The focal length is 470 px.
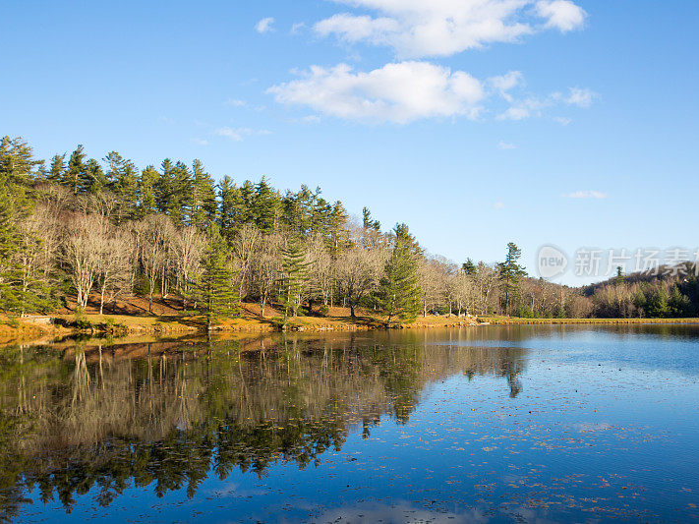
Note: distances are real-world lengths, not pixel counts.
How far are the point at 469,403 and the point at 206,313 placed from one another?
41541mm

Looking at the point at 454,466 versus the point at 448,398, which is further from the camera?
the point at 448,398

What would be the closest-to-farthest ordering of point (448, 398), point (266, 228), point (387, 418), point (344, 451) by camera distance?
point (344, 451), point (387, 418), point (448, 398), point (266, 228)

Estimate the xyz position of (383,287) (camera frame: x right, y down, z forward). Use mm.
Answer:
(4903, 3640, 66886)

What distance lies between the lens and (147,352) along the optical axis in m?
34.1

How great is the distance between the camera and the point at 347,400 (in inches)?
735

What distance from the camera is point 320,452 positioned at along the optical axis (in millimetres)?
12635

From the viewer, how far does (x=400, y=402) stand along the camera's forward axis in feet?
61.0

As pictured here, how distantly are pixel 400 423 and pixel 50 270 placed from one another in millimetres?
50174

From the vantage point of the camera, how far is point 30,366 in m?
27.2

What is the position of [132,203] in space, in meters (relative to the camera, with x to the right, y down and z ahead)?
(-32.98, -8.94, 72.85)

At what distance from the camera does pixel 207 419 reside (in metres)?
15.7

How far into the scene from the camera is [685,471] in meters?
11.0

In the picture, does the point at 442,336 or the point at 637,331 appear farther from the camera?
the point at 637,331

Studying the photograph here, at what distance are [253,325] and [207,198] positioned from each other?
29.6m

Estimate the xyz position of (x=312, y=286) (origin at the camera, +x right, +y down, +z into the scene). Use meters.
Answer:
(-5.14, 3.42, 65.61)

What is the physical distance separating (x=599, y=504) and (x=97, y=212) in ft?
234

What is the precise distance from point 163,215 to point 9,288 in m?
29.0

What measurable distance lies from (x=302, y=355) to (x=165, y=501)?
77.3 ft

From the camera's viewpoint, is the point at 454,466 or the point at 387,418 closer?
the point at 454,466

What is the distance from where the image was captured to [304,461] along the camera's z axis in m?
12.0

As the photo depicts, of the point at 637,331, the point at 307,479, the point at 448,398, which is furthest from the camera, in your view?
the point at 637,331

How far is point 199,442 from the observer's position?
1332cm
